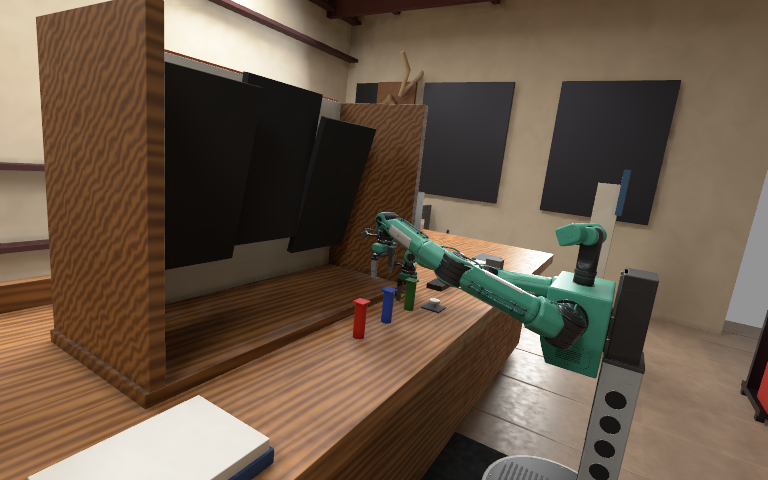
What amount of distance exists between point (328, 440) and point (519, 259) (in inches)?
100.83

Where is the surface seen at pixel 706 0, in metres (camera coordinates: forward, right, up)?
(4.464, 3.591, 2.667)

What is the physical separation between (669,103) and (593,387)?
3556mm

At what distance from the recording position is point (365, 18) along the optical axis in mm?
6729

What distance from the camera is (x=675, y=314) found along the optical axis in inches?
194.35

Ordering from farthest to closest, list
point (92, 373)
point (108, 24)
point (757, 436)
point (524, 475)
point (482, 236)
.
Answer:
1. point (482, 236)
2. point (757, 436)
3. point (524, 475)
4. point (92, 373)
5. point (108, 24)

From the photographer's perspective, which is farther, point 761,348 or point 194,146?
point 761,348

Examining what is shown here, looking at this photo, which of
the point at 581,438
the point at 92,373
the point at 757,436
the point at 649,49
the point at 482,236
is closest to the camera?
the point at 92,373

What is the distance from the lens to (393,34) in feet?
21.307

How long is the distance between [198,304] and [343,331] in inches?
22.29

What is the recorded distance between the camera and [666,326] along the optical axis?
4815 millimetres

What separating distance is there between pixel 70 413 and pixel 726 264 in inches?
234.91

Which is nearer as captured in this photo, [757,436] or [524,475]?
[524,475]

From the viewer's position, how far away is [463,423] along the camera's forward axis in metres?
2.571

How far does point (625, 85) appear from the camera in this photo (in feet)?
16.024

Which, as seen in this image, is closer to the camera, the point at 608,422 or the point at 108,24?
the point at 108,24

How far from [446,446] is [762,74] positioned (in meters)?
5.134

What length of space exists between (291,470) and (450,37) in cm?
637.1

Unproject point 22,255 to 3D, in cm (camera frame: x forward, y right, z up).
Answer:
(365.0, -329.1, -14.1)

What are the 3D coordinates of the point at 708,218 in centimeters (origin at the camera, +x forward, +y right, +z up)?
(466.7, 377.7, 25.0)

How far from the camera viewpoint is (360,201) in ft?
7.050

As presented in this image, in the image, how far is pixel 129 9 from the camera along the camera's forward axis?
0.838 metres

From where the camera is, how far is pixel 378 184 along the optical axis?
6.818ft
